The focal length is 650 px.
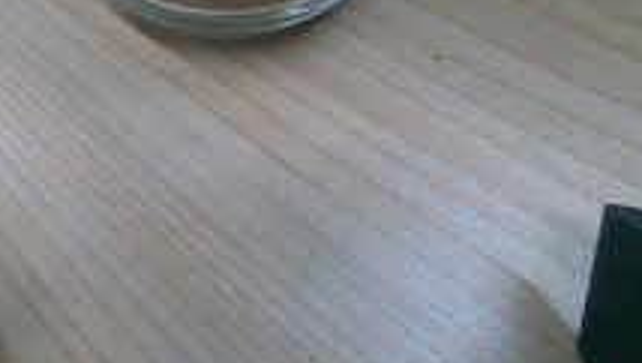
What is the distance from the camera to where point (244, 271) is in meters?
0.129

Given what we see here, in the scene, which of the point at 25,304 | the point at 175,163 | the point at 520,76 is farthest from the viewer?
the point at 520,76

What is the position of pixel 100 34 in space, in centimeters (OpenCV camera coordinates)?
(-5.3, -3.6, 15.1)

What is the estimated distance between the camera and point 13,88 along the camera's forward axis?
0.140m

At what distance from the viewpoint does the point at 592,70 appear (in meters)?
0.169

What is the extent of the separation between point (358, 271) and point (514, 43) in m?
0.073

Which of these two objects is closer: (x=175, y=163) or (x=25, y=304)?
(x=25, y=304)

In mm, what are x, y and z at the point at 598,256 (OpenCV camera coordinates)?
(38, 11, 100)

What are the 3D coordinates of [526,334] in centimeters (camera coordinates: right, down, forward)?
(3.8, 2.9, 13.4)

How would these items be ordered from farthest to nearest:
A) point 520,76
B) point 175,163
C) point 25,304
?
point 520,76
point 175,163
point 25,304

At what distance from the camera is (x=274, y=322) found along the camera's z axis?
4.94 inches

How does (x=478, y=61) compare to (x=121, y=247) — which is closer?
(x=121, y=247)

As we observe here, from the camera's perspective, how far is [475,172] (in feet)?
0.490

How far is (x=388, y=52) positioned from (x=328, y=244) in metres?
0.053

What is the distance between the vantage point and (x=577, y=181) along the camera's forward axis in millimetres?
153

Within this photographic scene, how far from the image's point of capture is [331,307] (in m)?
0.129

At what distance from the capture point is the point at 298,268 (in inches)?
5.18

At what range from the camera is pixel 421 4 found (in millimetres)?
171

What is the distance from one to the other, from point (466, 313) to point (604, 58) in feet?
0.253

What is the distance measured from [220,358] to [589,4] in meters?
0.129

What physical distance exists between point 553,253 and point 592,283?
0.042 meters

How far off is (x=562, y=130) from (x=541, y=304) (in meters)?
0.043

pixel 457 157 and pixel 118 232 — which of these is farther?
pixel 457 157
